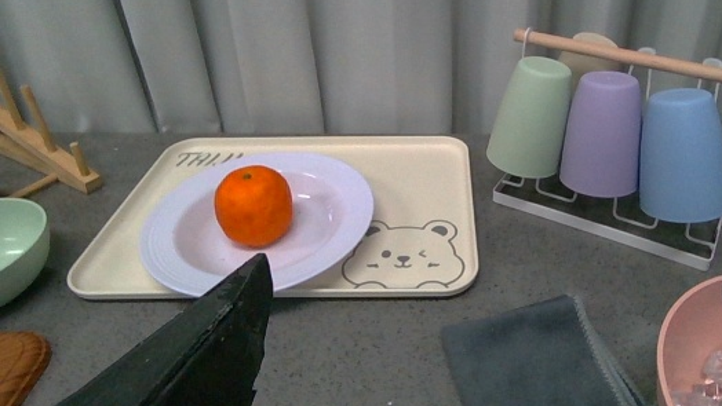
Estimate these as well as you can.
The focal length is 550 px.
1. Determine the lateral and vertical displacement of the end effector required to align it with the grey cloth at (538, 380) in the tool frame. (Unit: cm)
Right 6.4 cm, down 29.0 cm.
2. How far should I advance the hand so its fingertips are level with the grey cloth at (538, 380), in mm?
191 mm.
